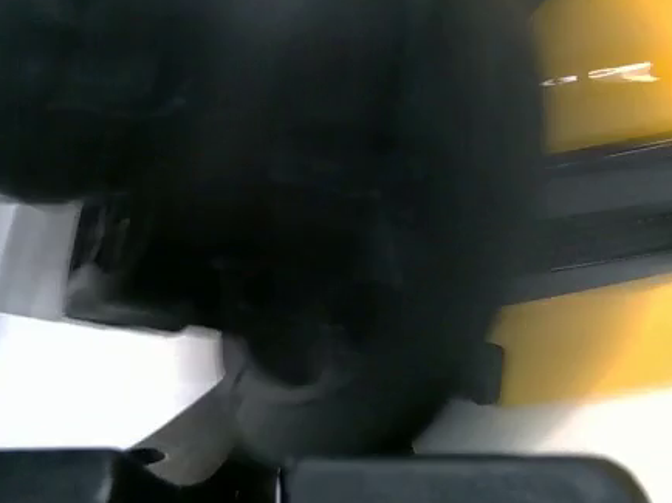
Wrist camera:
Q1. Report the depth value at the point at column 206, row 441. I need it in millimeters. Answer in a sentence.
A1. The range from the camera to the point at column 206, row 441 is 79 mm.

Q2. What's the range from the camera to the point at column 116, row 483 in millimeters? Answer in a sentence.
A2. The camera sees the point at column 116, row 483 at a depth of 33 mm.

Q3. what depth is the point at column 318, row 438 at
I need it in millimeters. Answer in a sentence.
A3. The point at column 318, row 438 is at a depth of 82 mm.

Q4. Range to the point at column 28, row 70 in millimeters? Answer in a sentence.
A4. In camera coordinates, the point at column 28, row 70 has a depth of 70 mm.

